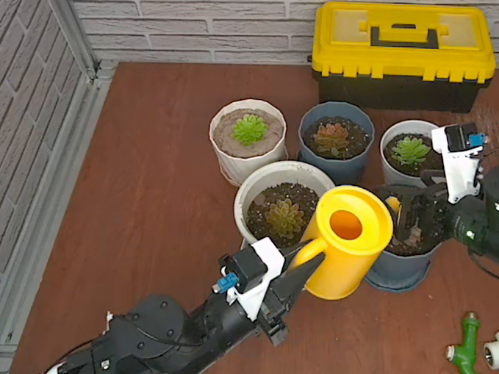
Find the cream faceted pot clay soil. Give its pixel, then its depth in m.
(246, 134), 0.952 m
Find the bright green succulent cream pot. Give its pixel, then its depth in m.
(250, 129), 0.956 m
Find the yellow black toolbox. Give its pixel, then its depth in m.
(395, 56), 1.019 m
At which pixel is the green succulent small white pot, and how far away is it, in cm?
(409, 150), 95.1 cm
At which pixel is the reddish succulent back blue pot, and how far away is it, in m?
(331, 137), 0.966 m
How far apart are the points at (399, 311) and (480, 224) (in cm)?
34.2
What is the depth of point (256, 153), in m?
0.942
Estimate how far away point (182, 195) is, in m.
1.018
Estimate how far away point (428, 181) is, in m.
0.742
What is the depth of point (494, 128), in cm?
112.8
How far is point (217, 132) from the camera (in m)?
0.978
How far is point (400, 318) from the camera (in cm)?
87.2
